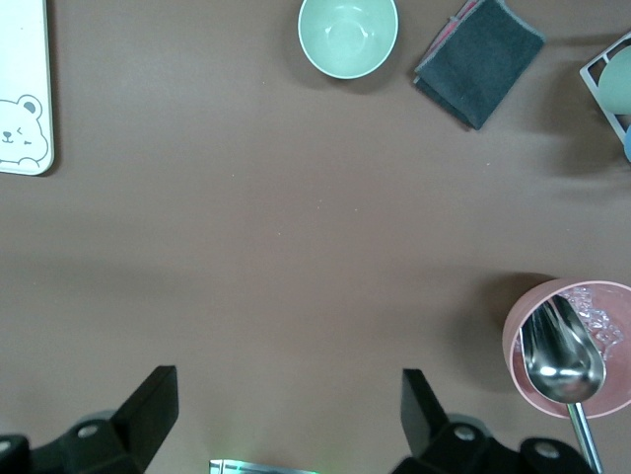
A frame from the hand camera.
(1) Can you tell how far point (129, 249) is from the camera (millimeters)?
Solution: Estimated at 577mm.
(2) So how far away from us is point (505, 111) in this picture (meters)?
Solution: 0.517m or so.
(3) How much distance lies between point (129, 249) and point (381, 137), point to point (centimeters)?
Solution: Around 40.8cm, point to point.
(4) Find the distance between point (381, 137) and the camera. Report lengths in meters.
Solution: Around 0.530m.
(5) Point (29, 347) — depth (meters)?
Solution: I'd estimate 0.618m.
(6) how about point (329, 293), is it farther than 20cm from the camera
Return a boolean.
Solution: true
